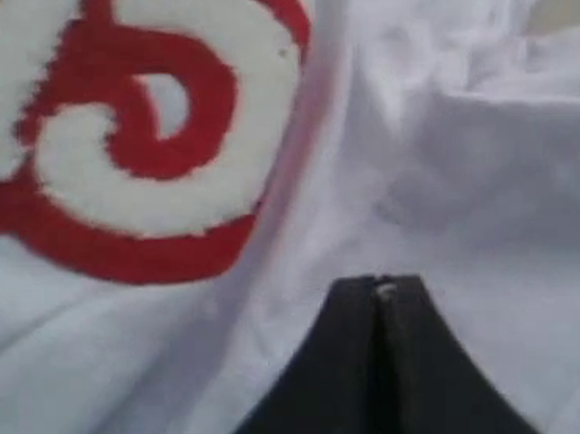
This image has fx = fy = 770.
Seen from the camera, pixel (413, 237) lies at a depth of twenty-one centimetres.
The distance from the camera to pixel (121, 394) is nineteen centimetres.
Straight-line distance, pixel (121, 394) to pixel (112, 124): six centimetres.
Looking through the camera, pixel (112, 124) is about nineteen centimetres away.
